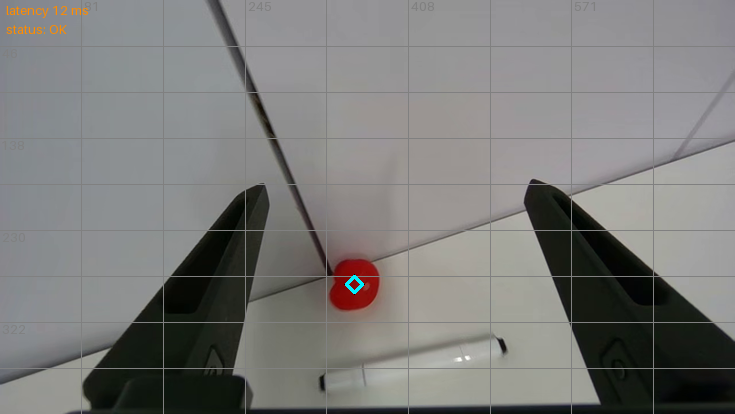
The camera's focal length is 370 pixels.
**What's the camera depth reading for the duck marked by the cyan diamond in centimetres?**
approx. 34.4 centimeters

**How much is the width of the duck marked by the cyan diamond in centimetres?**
approx. 4.3 centimeters

